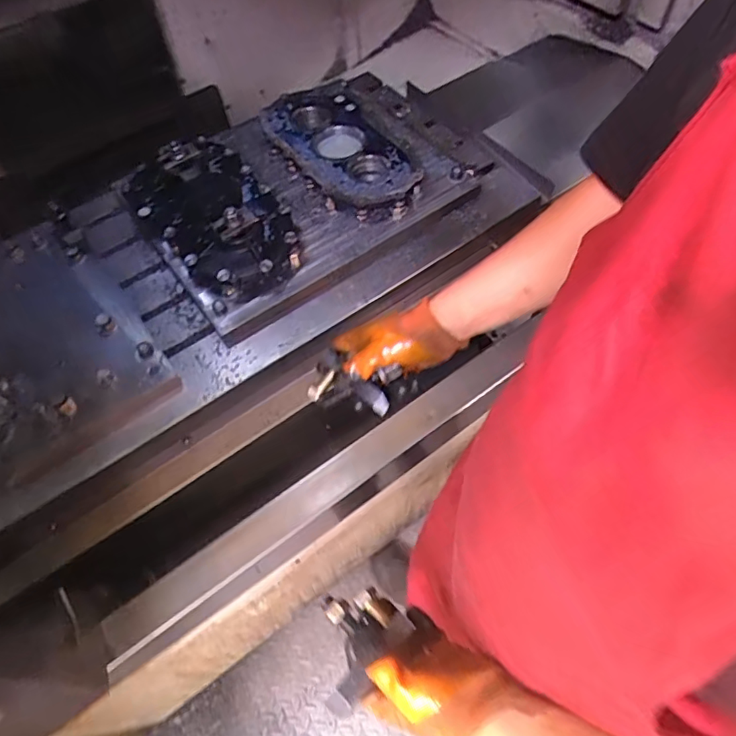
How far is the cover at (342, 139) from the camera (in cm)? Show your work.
Opposite edges: (289, 95), (396, 202)
Real span ≈ 31.4 cm
Apparent span = √((396 - 289)² + (202 - 95)²) = 151 px
Focal length ≈ 530 px
Depth = focal length × real span / apparent span = 530 × 31.4 / 151 = 110.2 cm
